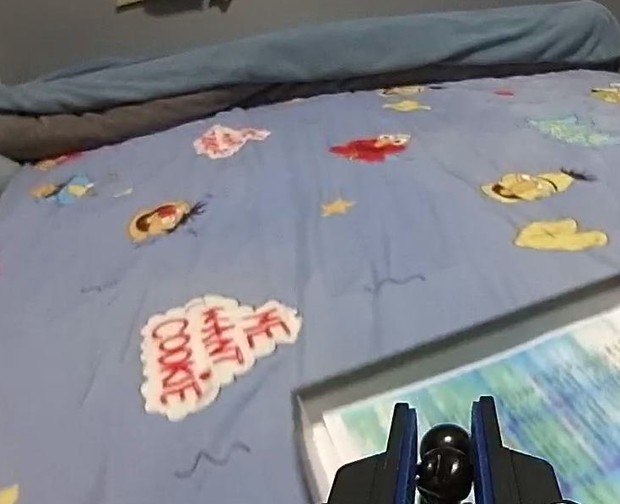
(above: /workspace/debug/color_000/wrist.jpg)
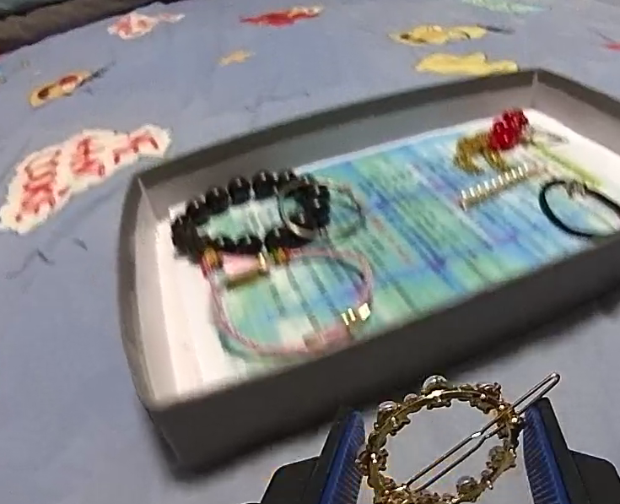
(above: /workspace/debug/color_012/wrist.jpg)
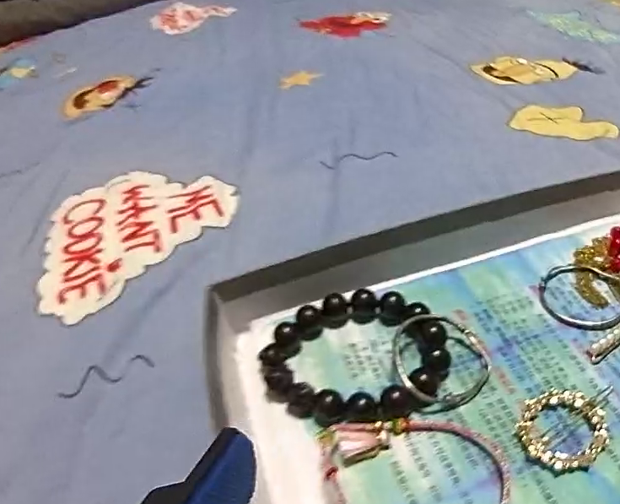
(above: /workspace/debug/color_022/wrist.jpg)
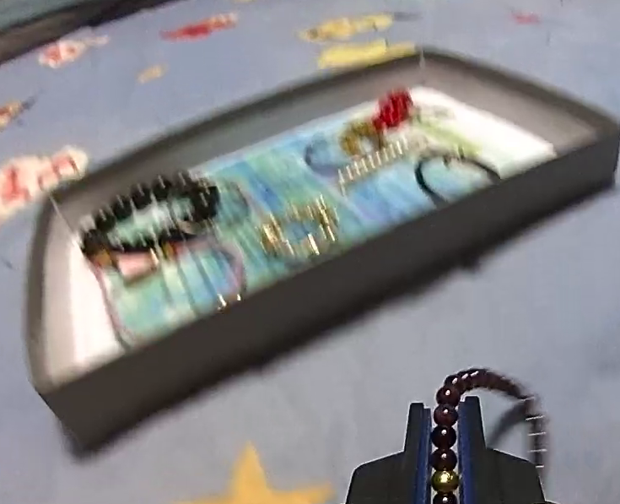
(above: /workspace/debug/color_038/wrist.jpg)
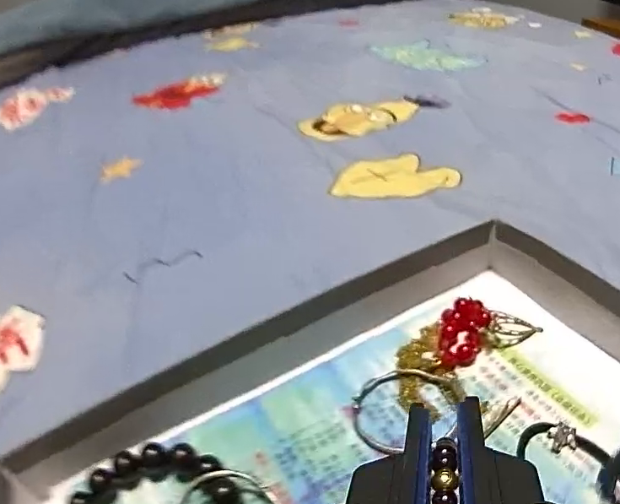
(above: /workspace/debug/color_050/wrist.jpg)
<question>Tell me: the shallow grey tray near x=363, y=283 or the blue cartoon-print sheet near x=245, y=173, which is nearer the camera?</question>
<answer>the shallow grey tray</answer>
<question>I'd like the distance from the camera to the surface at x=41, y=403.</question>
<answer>25.9 centimetres</answer>
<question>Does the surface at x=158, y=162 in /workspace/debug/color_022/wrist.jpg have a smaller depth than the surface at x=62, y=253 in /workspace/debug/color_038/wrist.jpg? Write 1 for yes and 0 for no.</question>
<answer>0</answer>
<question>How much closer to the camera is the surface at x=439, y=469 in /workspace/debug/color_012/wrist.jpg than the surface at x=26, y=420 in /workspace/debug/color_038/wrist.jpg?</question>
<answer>4.9 centimetres</answer>
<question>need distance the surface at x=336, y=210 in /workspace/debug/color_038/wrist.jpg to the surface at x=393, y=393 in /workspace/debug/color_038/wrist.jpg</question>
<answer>12.3 centimetres</answer>
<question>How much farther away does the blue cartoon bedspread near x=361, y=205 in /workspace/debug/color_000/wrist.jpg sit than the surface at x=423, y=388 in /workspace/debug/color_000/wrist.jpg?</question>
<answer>28.5 centimetres</answer>
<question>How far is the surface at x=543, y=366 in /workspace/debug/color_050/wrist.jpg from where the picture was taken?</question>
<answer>22.8 centimetres</answer>
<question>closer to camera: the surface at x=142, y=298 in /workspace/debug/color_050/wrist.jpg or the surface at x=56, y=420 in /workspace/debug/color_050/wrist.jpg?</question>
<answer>the surface at x=56, y=420 in /workspace/debug/color_050/wrist.jpg</answer>
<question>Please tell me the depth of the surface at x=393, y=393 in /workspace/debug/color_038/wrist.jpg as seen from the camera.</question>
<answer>17.6 centimetres</answer>
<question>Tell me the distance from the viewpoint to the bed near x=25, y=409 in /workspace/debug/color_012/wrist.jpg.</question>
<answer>20.4 centimetres</answer>
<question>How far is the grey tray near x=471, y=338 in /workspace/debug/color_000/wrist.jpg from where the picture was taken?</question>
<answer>36.0 centimetres</answer>
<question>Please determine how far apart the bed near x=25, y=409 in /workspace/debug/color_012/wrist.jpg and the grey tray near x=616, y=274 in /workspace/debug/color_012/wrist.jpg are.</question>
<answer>26.8 centimetres</answer>
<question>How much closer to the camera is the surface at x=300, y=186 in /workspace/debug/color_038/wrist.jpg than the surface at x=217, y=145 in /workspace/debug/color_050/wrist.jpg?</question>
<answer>19.4 centimetres</answer>
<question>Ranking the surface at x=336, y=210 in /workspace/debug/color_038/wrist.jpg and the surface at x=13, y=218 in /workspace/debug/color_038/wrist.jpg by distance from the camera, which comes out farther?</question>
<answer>the surface at x=13, y=218 in /workspace/debug/color_038/wrist.jpg</answer>
